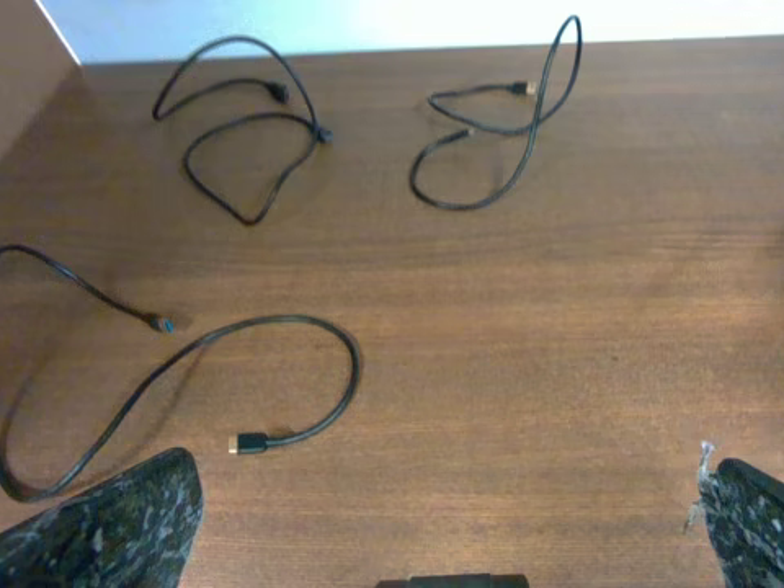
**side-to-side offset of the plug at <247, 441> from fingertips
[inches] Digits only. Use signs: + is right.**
-6.4

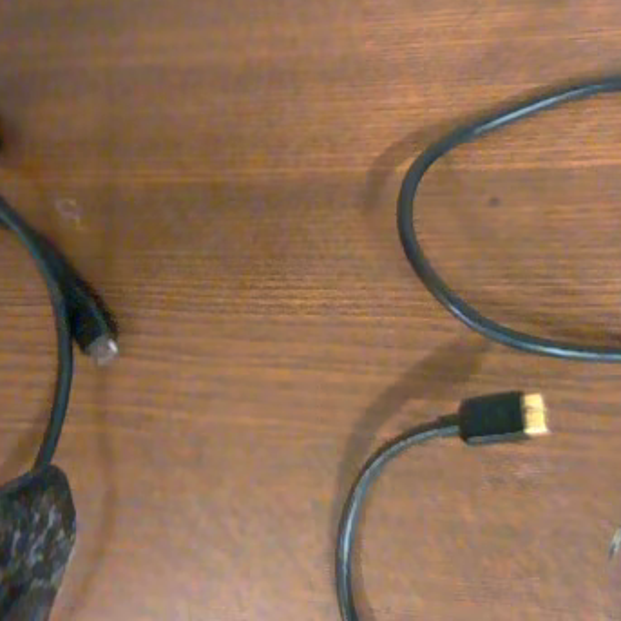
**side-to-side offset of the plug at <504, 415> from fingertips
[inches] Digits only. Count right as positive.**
1.8

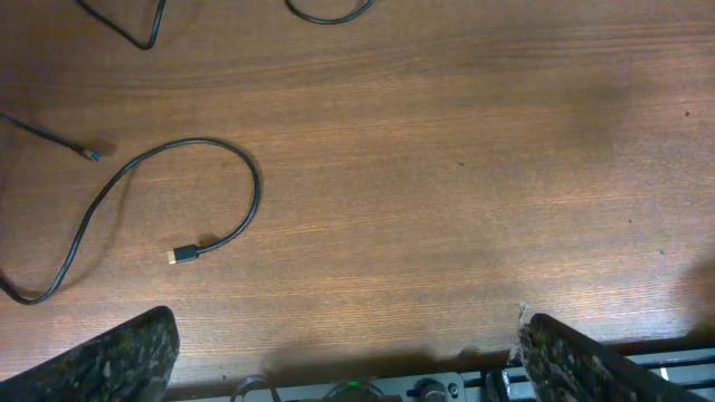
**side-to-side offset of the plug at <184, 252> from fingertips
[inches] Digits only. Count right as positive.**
-6.9

